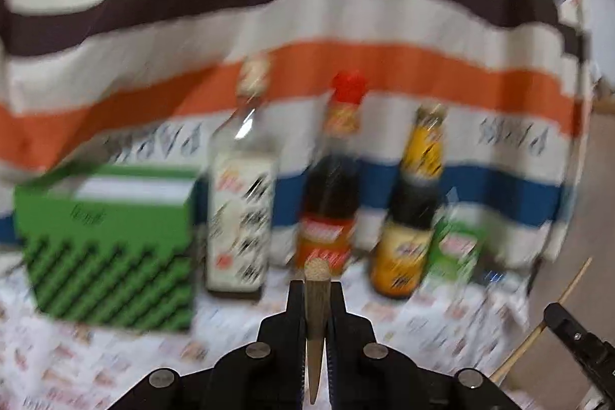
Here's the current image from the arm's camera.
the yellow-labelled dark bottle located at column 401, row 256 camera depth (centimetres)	35.3
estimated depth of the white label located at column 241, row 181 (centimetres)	28.3
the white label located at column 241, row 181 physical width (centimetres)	6.1
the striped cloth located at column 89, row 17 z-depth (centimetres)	19.9
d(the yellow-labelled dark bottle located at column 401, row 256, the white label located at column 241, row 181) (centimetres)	20.2
